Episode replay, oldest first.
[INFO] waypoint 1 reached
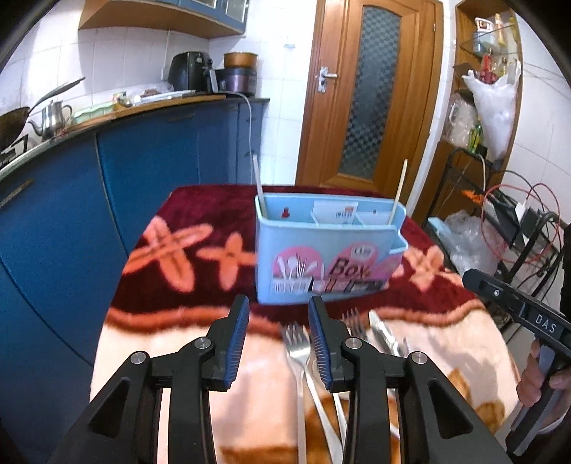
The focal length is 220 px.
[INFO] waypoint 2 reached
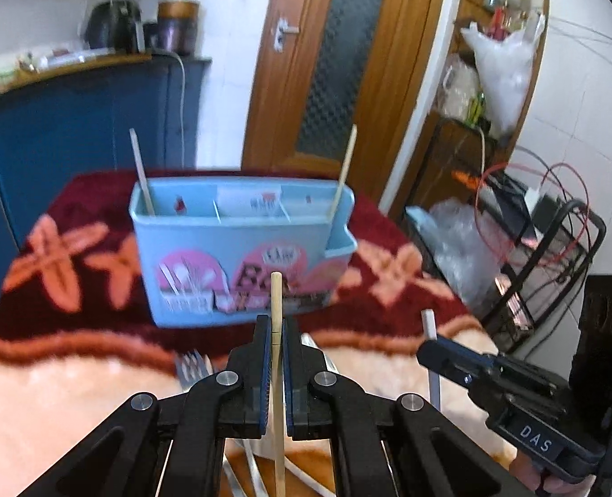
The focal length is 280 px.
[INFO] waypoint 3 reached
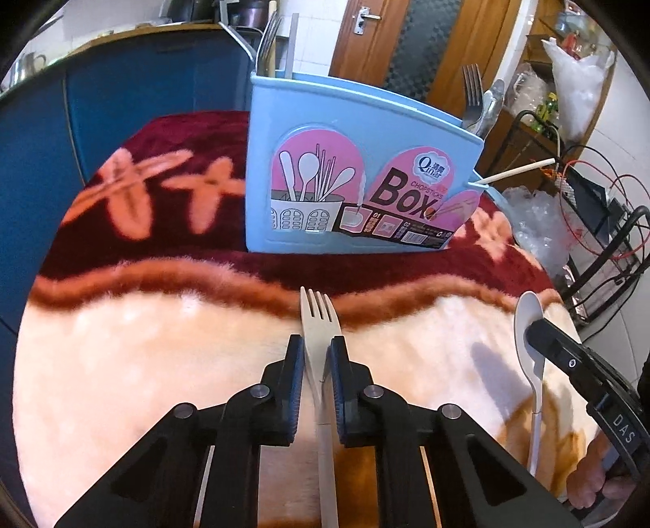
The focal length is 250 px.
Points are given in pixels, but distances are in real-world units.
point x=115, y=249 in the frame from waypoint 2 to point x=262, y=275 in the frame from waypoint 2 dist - 7.6 inches
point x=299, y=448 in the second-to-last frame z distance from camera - 6.6 inches
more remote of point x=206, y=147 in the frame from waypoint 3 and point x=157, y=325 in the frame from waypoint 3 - point x=206, y=147 in the frame from waypoint 3
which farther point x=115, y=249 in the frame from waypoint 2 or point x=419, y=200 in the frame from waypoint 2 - point x=419, y=200 in the frame from waypoint 2
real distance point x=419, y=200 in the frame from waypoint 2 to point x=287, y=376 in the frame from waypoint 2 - 36.3 inches
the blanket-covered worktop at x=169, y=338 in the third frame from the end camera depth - 8.0 inches
